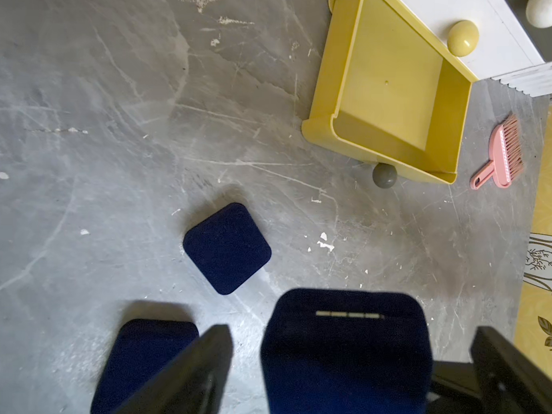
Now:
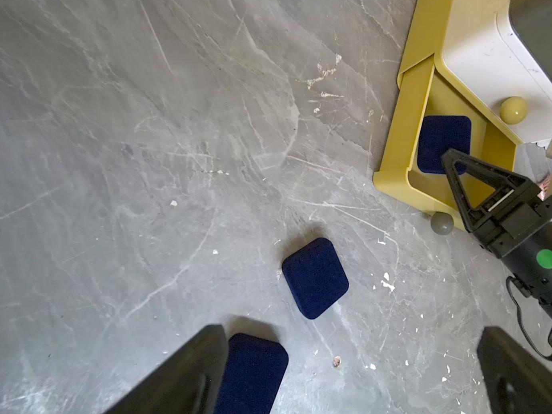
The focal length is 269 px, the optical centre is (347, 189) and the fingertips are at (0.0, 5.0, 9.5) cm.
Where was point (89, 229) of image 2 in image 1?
out of view
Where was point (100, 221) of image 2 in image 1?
out of view
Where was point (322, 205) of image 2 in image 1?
[235, 164]
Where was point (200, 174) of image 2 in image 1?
[40, 135]
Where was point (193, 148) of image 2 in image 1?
[20, 99]
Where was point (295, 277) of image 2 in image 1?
[201, 250]
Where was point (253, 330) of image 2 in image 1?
[155, 313]
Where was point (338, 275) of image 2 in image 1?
[256, 243]
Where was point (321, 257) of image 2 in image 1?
[231, 225]
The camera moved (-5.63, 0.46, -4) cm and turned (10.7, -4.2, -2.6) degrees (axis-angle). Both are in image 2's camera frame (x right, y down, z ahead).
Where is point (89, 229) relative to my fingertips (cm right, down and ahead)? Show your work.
In image 1: out of view, so can't triangulate
Depth ≈ 18.9 cm
Right of the camera ≈ -18.2 cm
Down from the camera ≈ 2.6 cm
From the fingertips = (right, down, depth) - fingertips = (-18.2, 2.6, 18.9) - (0.0, 5.0, 9.5) = (-18.2, -2.4, 9.4) cm
If I closed now, would that point be between the fingertips? no
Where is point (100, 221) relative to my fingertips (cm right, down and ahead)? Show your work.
In image 1: out of view, so can't triangulate
Depth ≈ 19.2 cm
Right of the camera ≈ -17.7 cm
Down from the camera ≈ 2.1 cm
From the fingertips = (right, down, depth) - fingertips = (-17.7, 2.1, 19.2) - (0.0, 5.0, 9.5) = (-17.7, -2.9, 9.7) cm
If I closed now, would that point be between the fingertips? no
